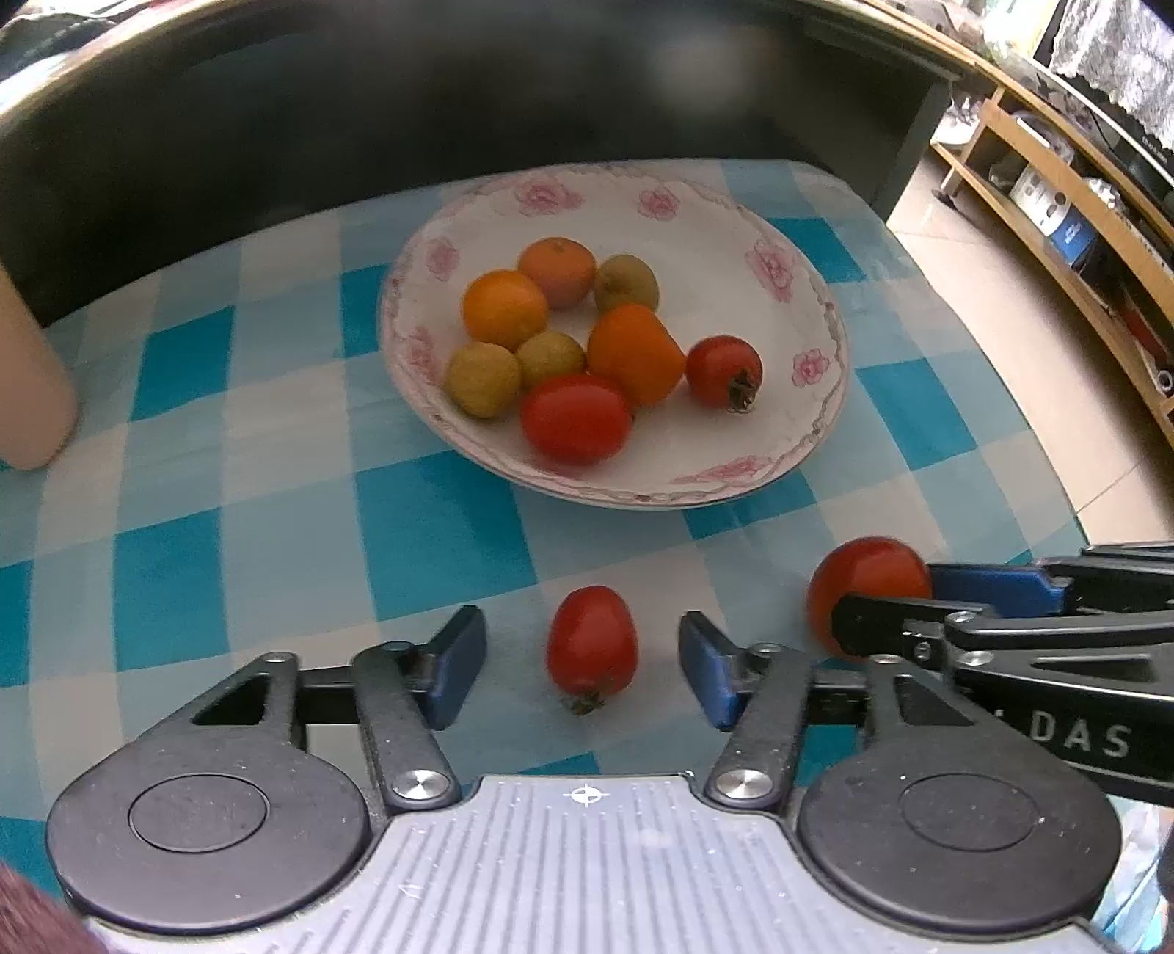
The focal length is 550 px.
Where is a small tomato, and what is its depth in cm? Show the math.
Location: (591, 646)
Opposite edges: (562, 601), (621, 692)
Span in the image = sqrt((621 - 562)^2 + (692 - 601)^2) = 108 px
Physical span: about 3.2 cm
Distance = focal length * physical span / span in the image = 550 * 3.2 / 108 = 16.3 cm
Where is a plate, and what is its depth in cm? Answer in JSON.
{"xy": [734, 220], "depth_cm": 23.3}
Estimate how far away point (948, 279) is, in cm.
81.6
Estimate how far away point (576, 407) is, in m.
0.171
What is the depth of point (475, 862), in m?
0.046
